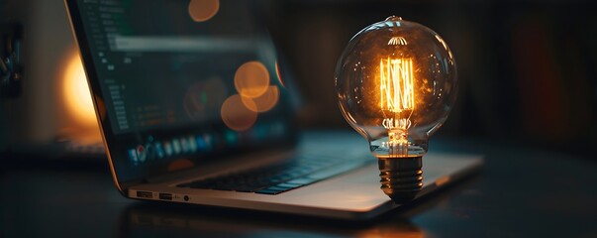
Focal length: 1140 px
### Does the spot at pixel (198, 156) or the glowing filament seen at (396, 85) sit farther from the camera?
spot at pixel (198, 156)

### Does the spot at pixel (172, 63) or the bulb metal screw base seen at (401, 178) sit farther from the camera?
spot at pixel (172, 63)

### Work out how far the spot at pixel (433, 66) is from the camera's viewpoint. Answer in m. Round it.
0.83

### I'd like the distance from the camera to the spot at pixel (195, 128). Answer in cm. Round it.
101

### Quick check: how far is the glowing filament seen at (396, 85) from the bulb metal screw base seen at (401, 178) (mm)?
79

